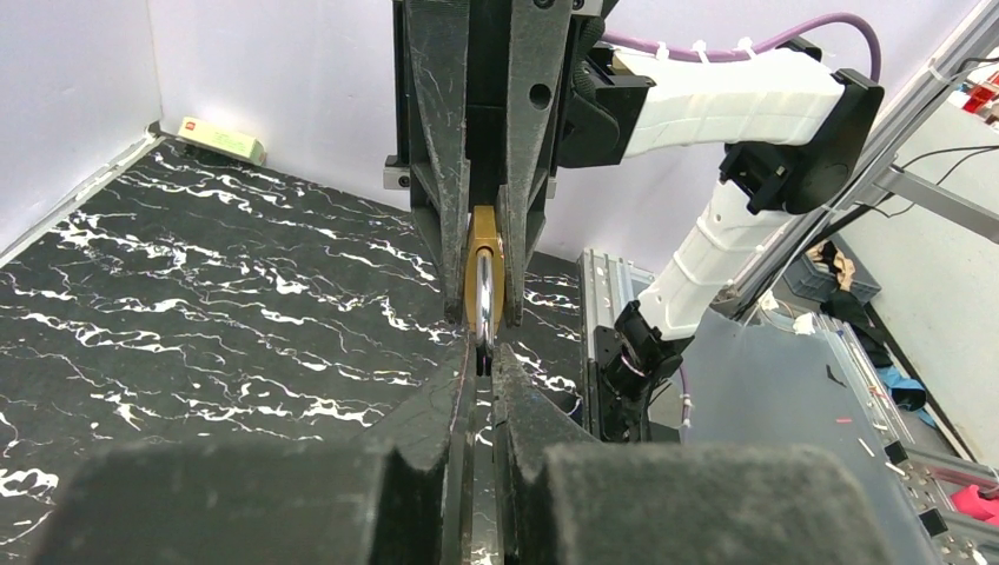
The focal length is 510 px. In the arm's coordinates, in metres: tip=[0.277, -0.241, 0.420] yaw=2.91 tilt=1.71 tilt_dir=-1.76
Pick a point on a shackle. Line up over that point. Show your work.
Shackle: at (482, 296)
Where the gripper would land: below the image
Offset right in the image ≈ -0.004 m
Offset up in the image ≈ 0.011 m
Image right, in the arm's axes = (cos(yaw), sin(yaw)) = (cos(2.91), sin(2.91)) = (-0.973, 0.230)
Image up, in the arm's axes = (-sin(yaw), cos(yaw)) = (-0.230, -0.973)
Move = offset right * image right + offset up * image up = -0.004 * (-0.973, 0.230) + 0.011 * (-0.230, -0.973) = (0.001, -0.012) m
Goal = tip + move = (0.277, -0.241) + (0.001, -0.012) = (0.278, -0.253) m
Length of the move = sqrt(0.001^2 + (-0.012)^2) = 0.012 m
Lined up before the move (within 0.02 m)? 0.012 < 0.02, so yes
